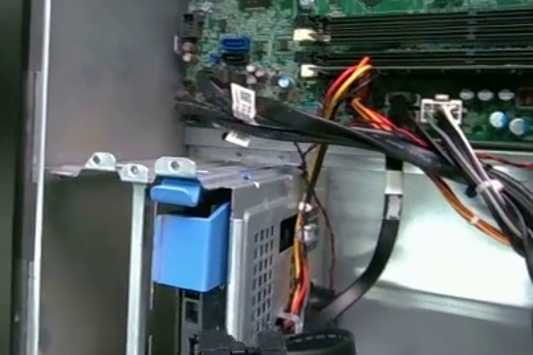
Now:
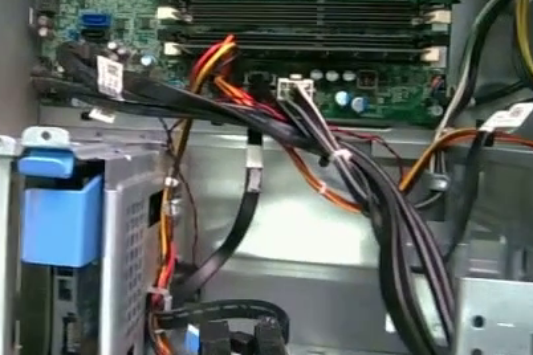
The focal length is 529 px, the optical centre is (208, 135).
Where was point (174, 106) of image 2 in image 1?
[307, 132]
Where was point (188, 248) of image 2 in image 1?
[326, 273]
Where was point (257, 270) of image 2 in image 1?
[407, 302]
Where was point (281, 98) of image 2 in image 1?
[424, 121]
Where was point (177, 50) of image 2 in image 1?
[313, 72]
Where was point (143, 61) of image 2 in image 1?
[281, 83]
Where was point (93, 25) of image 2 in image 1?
[233, 49]
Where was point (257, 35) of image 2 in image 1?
[399, 53]
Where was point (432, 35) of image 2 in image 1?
out of view
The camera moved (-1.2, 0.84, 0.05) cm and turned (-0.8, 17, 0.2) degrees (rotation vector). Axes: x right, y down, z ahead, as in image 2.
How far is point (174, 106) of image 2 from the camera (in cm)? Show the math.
Same point in image 1: (307, 132)
Lens distortion: small
Without the rotation = (307, 132) rotated by (0.8, -17, -0.2) degrees = (149, 125)
Shift in x = 149 − 174 = -25 px
Pixels from centre = 149 − 208 = -59 px
Depth = (focal length × move right − pixels from centre × move ahead) / shift = (529 × (-1.2) − (-59) × 0.05) / (-25) = (-634.8 − (-2.95)) / (-25) = -631.85 / (-25) = 25.3 cm
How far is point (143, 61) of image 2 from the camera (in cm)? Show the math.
Same point in image 1: (281, 83)
Lens distortion: small
Without the rotation = (281, 83) rotated by (0.8, -17, -0.2) degrees = (123, 75)
Shift in x = 123 − 143 = -20 px
Pixels from centre = 123 − 208 = -85 px
Depth = (focal length × move right − pixels from centre × move ahead) / shift = (529 × (-1.2) − (-85) × 0.05) / (-20) = (-634.8 − (-4.25)) / (-20) = -630.55 / (-20) = 31.5 cm
